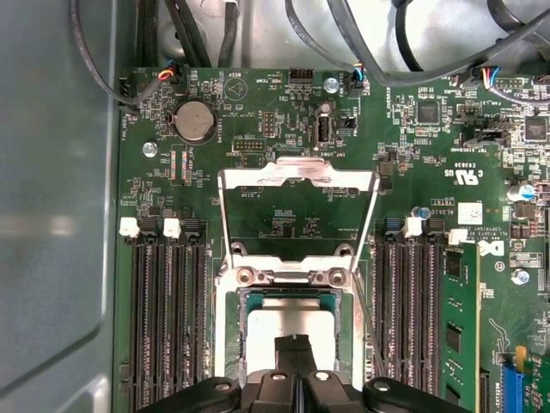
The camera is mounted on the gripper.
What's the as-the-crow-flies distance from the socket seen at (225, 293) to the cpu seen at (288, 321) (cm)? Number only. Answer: 3.5
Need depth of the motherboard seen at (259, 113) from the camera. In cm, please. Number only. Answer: 17.9
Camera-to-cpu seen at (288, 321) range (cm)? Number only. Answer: 16.7
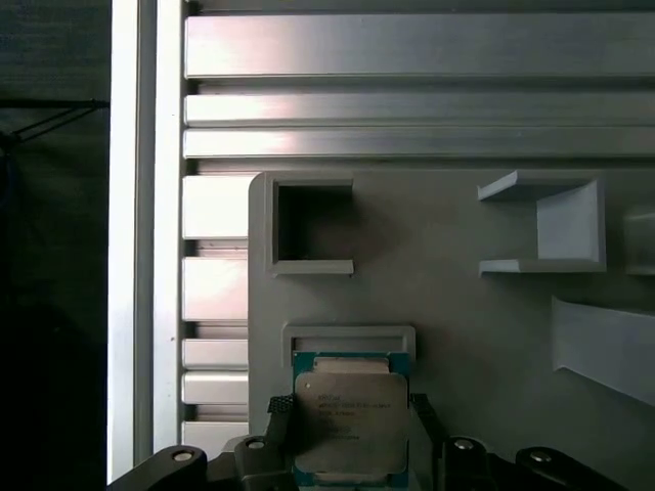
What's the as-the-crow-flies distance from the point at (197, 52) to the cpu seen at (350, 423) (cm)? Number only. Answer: 18.5
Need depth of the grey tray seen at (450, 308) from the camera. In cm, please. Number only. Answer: 18.7
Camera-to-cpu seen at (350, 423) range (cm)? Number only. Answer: 15.0
